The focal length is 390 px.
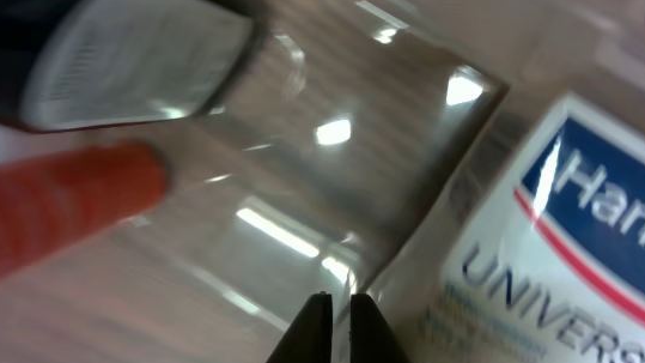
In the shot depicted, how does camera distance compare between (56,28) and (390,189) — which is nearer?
(56,28)

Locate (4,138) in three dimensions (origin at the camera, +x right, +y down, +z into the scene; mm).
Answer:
(-127, -17, 157)

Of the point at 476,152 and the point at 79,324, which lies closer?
the point at 476,152

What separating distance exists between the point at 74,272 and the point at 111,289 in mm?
18

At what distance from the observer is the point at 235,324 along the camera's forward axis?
0.155m

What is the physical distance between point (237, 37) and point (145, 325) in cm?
12.4

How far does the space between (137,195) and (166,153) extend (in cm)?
1.9

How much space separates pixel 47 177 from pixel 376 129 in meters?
0.095

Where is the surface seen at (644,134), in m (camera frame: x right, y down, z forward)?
(0.095, -0.014, 0.110)

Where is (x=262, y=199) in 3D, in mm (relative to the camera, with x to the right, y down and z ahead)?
(-21, 6, 140)

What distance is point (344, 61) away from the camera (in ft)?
0.402

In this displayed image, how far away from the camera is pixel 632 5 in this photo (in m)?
0.103

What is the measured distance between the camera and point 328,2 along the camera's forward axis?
0.119m

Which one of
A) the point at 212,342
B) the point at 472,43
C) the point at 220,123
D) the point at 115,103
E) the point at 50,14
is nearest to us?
the point at 50,14

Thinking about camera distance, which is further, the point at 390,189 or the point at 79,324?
the point at 79,324

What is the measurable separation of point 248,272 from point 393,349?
9.2cm

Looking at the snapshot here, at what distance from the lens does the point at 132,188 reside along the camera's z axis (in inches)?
5.13

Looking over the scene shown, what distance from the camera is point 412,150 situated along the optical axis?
0.410 feet

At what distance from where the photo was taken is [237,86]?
0.132 meters

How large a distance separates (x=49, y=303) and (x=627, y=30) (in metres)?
0.236

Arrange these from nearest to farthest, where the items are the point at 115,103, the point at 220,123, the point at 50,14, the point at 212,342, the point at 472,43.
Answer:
the point at 50,14, the point at 115,103, the point at 472,43, the point at 220,123, the point at 212,342

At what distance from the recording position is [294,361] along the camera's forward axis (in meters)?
0.062

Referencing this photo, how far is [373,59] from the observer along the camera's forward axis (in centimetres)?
12.1
